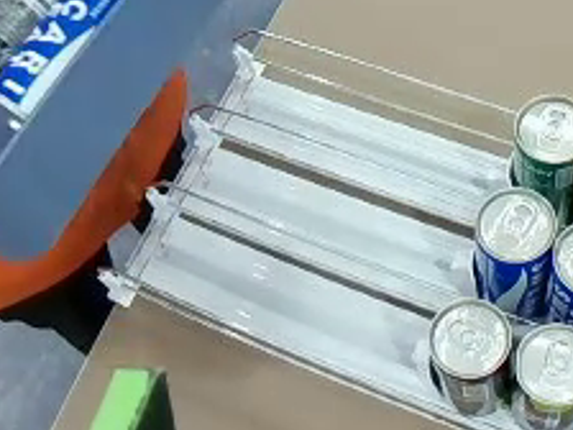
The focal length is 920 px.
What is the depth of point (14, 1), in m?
0.569
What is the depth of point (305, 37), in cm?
83.4
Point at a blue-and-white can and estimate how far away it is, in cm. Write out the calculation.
Position in the image: (515, 226)
Edges: (476, 248), (552, 258)
Size in the image = sqrt((552 - 476)^2 + (258 - 248)^2) = 77 px
Actual size ≈ 4.8 cm
Depth = focal length * actual size / size in the image = 920 * 4.8 / 77 = 57.4 cm
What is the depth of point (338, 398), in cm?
65.8
